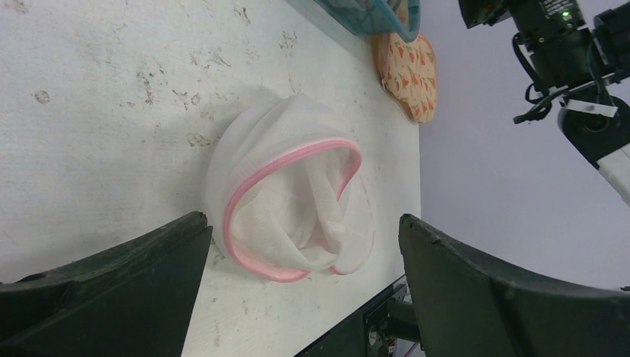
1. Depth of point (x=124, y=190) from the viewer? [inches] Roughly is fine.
approx. 8in
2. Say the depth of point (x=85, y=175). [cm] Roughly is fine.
approx. 19cm
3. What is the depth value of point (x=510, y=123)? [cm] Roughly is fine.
approx. 72cm
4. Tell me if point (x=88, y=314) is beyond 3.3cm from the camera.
yes
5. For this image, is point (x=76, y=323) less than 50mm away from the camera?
no
